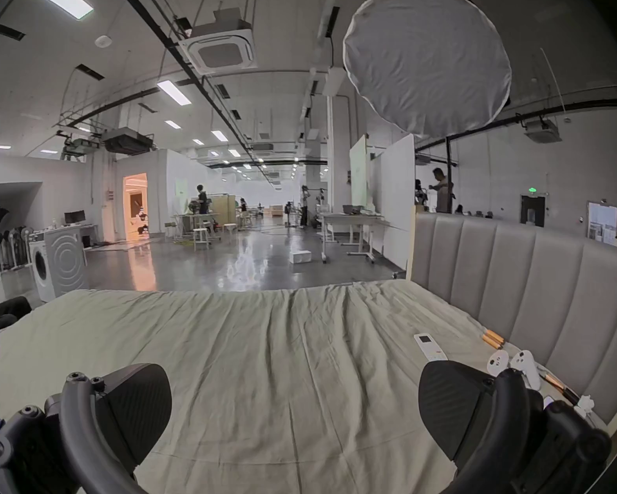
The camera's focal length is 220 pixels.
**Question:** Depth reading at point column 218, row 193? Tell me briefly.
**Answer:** The estimated depth of point column 218, row 193 from the camera is 7.09 m.

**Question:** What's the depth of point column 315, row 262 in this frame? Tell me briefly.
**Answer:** In camera coordinates, point column 315, row 262 has a depth of 3.43 m.

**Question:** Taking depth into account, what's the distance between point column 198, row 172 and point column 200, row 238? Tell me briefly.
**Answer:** distance from point column 198, row 172 to point column 200, row 238 is roughly 3.66 m

